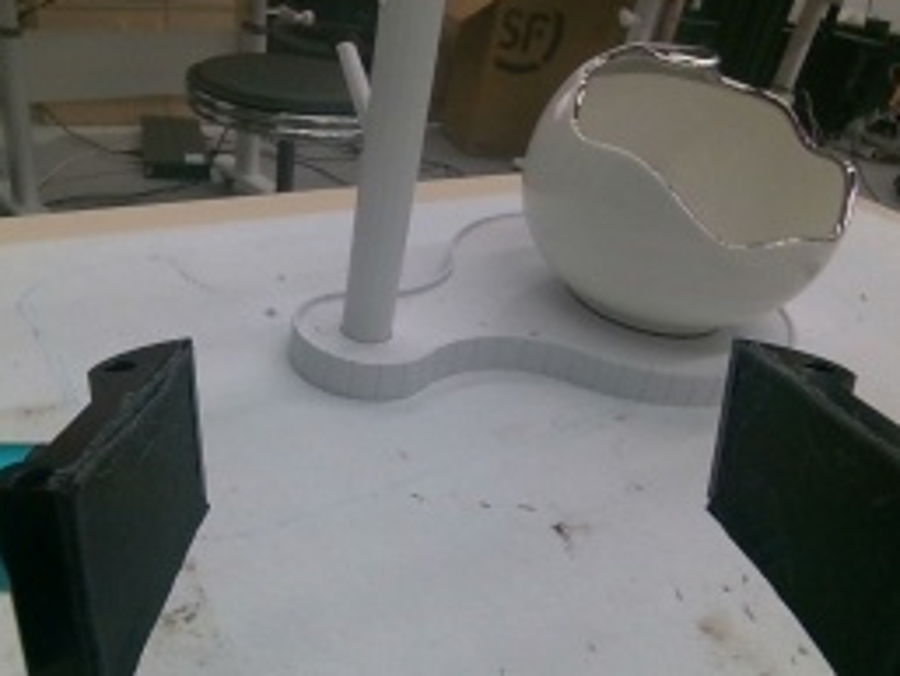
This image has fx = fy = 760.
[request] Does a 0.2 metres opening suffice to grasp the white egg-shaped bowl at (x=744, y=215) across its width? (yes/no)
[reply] yes
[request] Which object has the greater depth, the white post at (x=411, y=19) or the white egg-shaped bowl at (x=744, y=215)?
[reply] The white egg-shaped bowl.
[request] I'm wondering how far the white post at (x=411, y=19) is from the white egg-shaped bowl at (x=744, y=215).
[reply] Approximately 206 millimetres.
